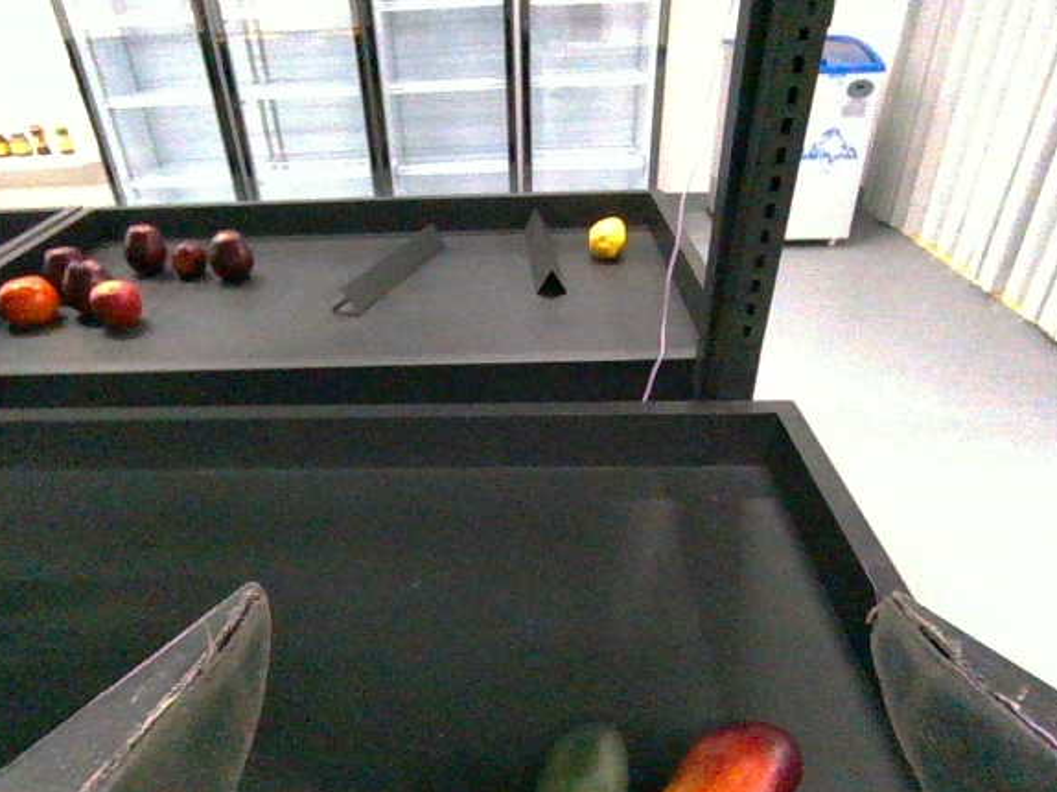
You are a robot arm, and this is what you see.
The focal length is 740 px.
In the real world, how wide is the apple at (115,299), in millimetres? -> 72 mm
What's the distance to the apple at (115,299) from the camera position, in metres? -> 1.136 m
